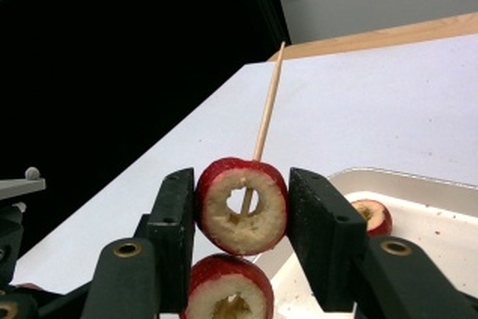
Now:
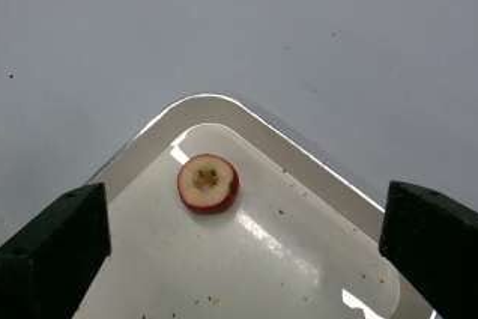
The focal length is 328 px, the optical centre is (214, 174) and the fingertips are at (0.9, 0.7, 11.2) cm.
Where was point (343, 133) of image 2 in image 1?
[471, 172]
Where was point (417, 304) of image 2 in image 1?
out of view
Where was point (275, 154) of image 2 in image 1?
[415, 196]
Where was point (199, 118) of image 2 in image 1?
[345, 189]
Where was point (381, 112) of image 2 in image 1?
out of view
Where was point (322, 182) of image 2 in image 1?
[468, 201]
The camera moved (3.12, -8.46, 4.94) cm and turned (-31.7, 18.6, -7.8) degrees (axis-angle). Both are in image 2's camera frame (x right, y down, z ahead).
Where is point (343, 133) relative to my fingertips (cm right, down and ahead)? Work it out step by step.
Same point in image 1: (471, 172)
Lens distortion: small
Corrected for the turn = (471, 172) rotated by (31.7, -18.6, 7.8) degrees = (360, 17)
Parallax in y = 17 - 133 = -116 px
Pixels from centre = 17 - 174 = -157 px
Depth = (focal length * move down - pixels from centre * move ahead) / parallax = (328 * (-8.46) - (-157) * 4.94) / (-116) = (-2774.88 - (-775.58)) / (-116) = -1999.3 / (-116) = 17.2 cm
Right of the camera = (x - centre x) * depth / focal length = (343 - 214) * 17.2 / 328 = 6.8 cm
Down from the camera = (y - centre y) * depth / focal length = (133 - 174) * 17.2 / 328 = -2.1 cm
From the fingertips = (right, down, depth) - fingertips = (6.8, -2.1, 17.2) - (0.9, 0.7, 11.2) = (5.9, -2.8, 6.0) cm
Would closing now pinch that exact spot? no
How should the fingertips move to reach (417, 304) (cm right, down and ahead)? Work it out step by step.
Same point in image 1: out of view, so can't triangulate
Estimated depth ~ 12.9 cm
Right of the camera = (x - centre x) * depth / focal length = (417 - 214) * 12.9 / 328 = 8.0 cm
Down from the camera = (y - centre y) * depth / focal length = (304 - 174) * 12.9 / 328 = 5.1 cm
From the fingertips = (right, down, depth) - fingertips = (8.0, 5.1, 12.9) - (0.9, 0.7, 11.2) = (7.1, 4.4, 1.7) cm
Would closing now pinch that exact spot? no
